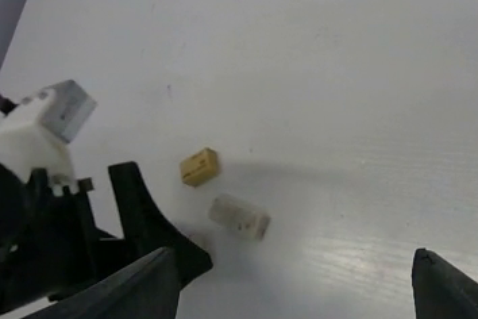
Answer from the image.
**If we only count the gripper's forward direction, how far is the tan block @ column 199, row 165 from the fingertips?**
In the pointing direction, the distance still to close between the jaws and the tan block @ column 199, row 165 is 0.230 metres.

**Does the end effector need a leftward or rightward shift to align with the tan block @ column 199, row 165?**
Relative to the end effector, the tan block @ column 199, row 165 falls on the left.

